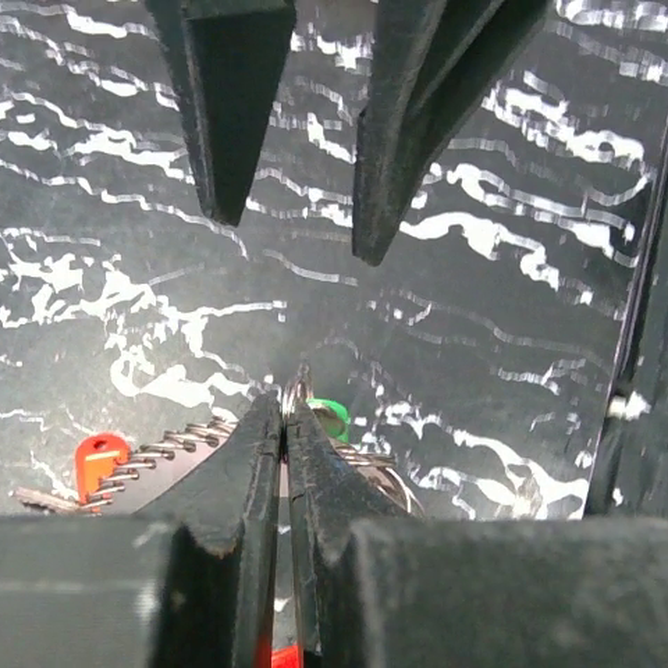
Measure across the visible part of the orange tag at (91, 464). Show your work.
True size ≈ 2.5 cm
Opposite edges: (77, 480), (118, 435)
Size in pixels = √((118 − 77)² + (480 − 435)²) = 61 px
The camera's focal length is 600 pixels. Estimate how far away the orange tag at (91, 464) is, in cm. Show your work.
Depth = focal length × true size ÷ size in pixels = 600 × 2.5 ÷ 61 = 24.6 cm
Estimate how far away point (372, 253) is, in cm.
14.7
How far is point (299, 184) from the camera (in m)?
0.35
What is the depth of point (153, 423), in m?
0.27
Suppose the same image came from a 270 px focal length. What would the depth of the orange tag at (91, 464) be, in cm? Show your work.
Depth = focal length × true size ÷ size in pixels = 270 × 2.5 ÷ 61 = 11.1 cm
